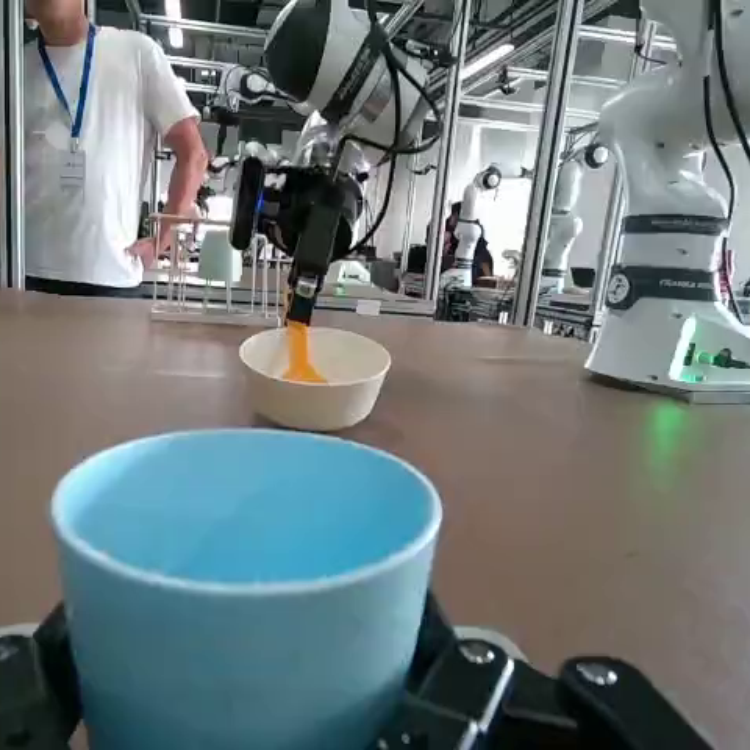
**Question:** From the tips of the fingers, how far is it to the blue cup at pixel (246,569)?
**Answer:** Around 0.9 centimetres to the blue cup at pixel (246,569).

